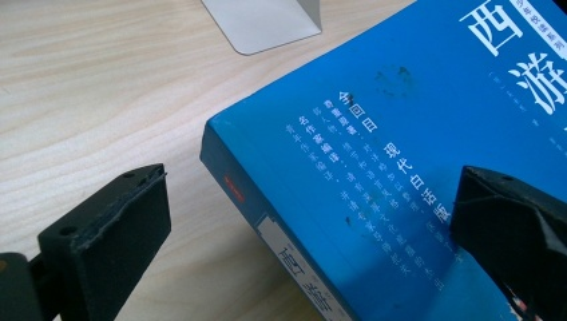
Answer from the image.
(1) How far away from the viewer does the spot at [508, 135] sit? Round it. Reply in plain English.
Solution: Roughly 11 centimeters.
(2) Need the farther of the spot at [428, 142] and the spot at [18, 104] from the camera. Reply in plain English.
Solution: The spot at [18, 104] is farther.
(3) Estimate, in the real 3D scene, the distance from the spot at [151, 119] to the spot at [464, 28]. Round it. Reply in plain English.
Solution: approx 18 centimeters
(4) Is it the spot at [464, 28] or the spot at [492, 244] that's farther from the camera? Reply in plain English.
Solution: The spot at [464, 28] is more distant.
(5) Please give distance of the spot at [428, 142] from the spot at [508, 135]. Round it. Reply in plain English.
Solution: Looks like 4 centimeters.
